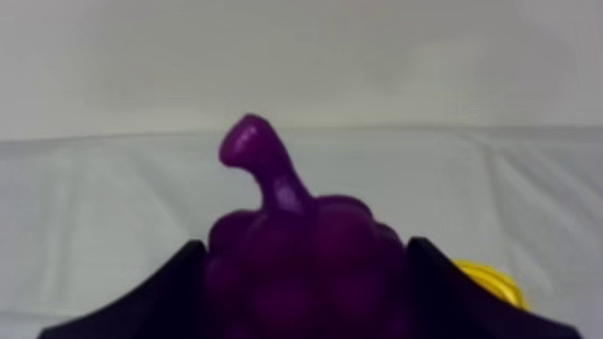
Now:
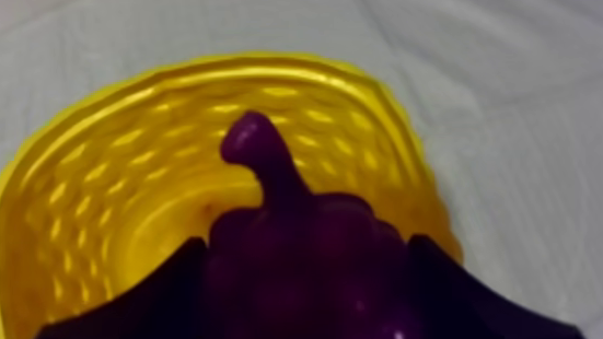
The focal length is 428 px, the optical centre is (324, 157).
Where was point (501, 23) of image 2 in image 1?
[582, 228]
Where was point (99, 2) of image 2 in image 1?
[310, 141]
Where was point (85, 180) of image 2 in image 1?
hidden
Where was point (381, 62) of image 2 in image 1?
[502, 248]
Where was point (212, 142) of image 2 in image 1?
hidden
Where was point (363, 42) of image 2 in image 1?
[494, 230]
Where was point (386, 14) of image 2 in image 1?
[512, 211]
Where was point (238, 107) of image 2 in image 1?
hidden
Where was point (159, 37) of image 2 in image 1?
[359, 190]
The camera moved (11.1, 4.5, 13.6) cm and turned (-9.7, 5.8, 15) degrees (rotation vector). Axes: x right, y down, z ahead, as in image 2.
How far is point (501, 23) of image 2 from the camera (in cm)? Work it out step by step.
Same point in image 1: (582, 228)
Lens distortion: too large to triangulate
Estimated depth ≈ 31.8 cm
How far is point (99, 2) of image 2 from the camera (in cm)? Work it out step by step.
Same point in image 1: (310, 141)
Lens distortion: too large to triangulate
Estimated depth ≈ 29.3 cm
